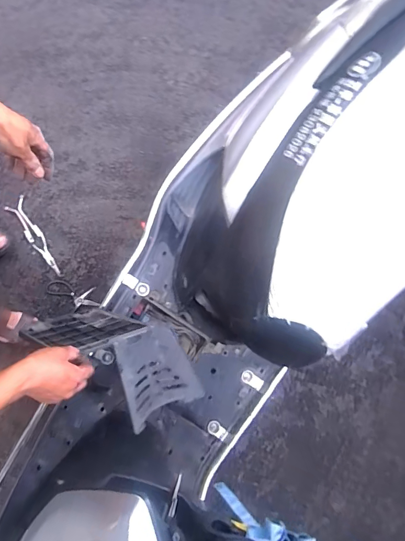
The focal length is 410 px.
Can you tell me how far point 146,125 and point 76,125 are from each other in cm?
24.9

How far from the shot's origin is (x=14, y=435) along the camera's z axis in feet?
3.751

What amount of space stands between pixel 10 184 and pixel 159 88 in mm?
634

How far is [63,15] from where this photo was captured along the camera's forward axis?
4.501ft

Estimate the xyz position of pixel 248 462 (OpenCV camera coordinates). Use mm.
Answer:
(113, 569, 1296)

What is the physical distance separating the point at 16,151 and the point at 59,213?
80.5cm

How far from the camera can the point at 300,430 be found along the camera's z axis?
133.6 cm

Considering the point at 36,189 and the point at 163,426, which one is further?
the point at 36,189

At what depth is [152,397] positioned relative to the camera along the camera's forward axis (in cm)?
75.9

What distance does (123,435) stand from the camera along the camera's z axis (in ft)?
2.785

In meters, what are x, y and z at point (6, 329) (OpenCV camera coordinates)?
(-0.600, 0.178, 1.142)

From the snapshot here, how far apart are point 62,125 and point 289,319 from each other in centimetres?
106.4

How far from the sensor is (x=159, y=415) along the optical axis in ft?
3.375

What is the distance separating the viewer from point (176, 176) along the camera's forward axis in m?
0.957

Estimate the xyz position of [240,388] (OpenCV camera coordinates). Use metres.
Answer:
(0.078, 0.294, 1.085)

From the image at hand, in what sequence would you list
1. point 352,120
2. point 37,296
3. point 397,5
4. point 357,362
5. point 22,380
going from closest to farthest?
point 22,380 → point 352,120 → point 397,5 → point 37,296 → point 357,362

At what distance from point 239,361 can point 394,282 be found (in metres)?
0.445

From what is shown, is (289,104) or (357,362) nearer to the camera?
(289,104)

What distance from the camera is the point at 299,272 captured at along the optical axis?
0.715 metres

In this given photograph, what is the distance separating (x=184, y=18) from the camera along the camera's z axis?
4.892 feet

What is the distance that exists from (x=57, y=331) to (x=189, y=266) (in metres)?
0.325

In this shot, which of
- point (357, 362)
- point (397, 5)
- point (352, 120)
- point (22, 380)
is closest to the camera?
point (22, 380)
